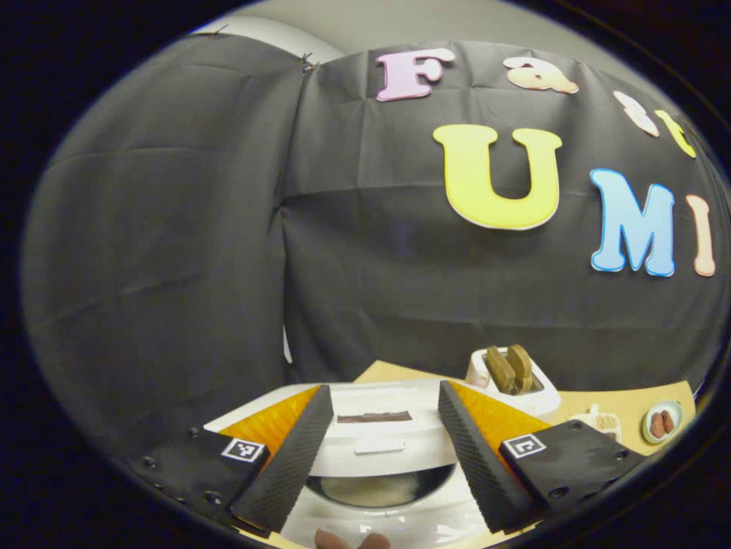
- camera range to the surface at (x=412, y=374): 26.4 inches
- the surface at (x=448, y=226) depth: 23.5 inches
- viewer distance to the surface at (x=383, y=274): 27.6 inches
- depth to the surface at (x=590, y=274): 16.8 inches
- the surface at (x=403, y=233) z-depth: 25.7 inches
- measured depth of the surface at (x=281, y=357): 30.8 inches
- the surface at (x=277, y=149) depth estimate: 28.8 inches
